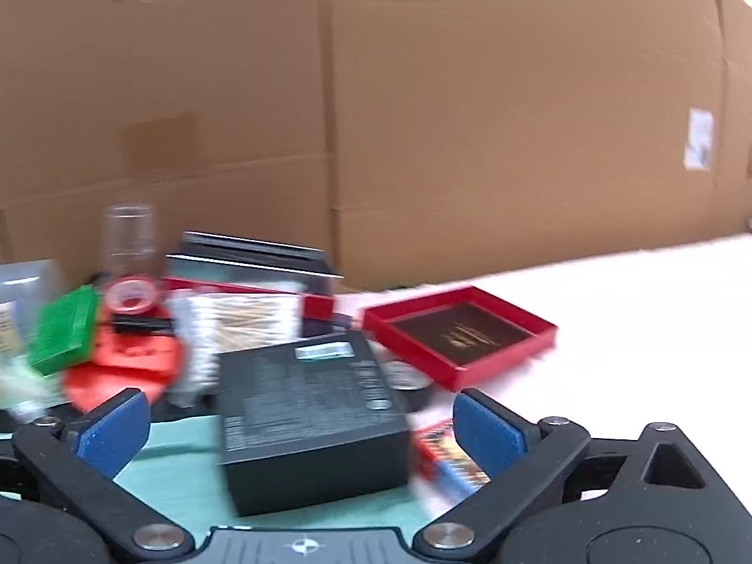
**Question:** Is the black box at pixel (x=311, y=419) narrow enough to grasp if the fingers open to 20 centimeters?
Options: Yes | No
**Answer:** Yes

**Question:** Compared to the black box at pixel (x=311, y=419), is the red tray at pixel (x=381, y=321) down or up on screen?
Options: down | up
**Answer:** up

